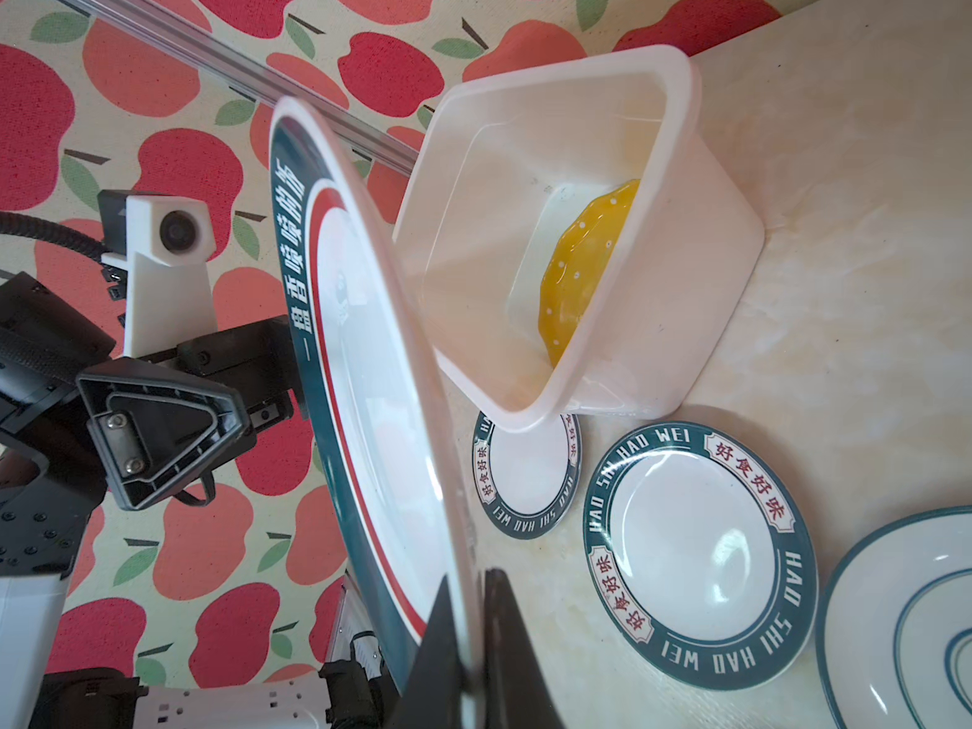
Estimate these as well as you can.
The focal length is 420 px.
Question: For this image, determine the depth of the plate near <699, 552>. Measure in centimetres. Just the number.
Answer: 33.2

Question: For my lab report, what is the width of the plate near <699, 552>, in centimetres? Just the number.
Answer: 17.6

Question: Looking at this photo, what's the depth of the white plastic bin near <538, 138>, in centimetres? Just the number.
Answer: 42.7

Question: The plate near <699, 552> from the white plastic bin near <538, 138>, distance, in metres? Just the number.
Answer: 0.385

